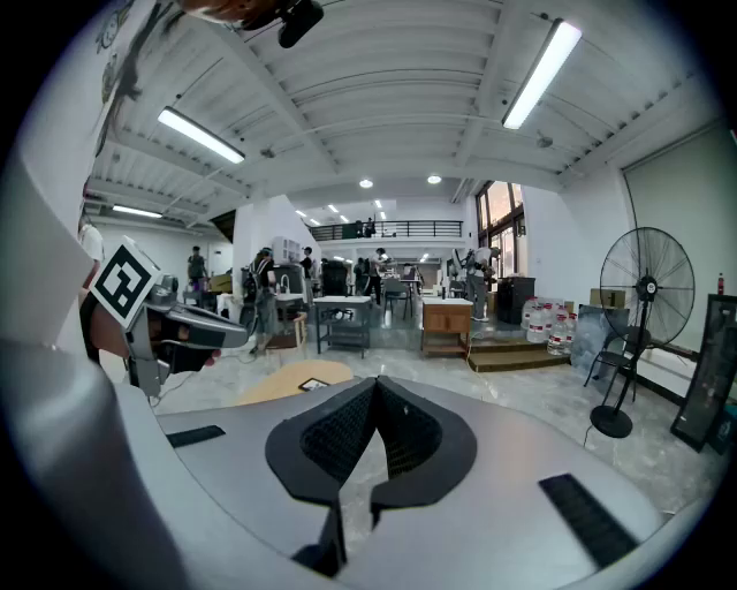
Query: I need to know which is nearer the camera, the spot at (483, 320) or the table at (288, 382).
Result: the table at (288, 382)
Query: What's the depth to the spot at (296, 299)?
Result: about 2.59 metres
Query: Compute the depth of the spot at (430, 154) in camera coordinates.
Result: about 2.09 metres
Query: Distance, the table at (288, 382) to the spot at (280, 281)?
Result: about 2.47 metres
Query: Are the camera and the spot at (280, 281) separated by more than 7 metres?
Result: no
